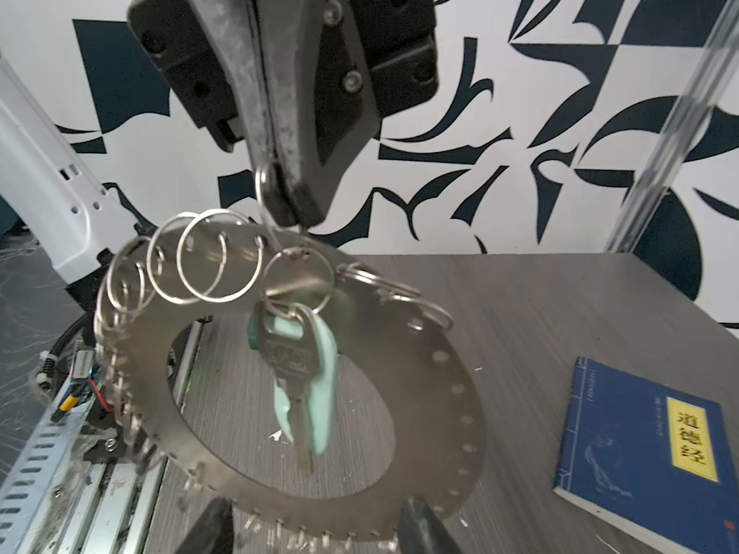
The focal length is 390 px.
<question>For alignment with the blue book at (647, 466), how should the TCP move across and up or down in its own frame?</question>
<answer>Shift 30.2 cm right and 20.2 cm down.</answer>
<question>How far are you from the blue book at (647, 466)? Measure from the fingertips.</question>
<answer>40.7 cm in a straight line.</answer>
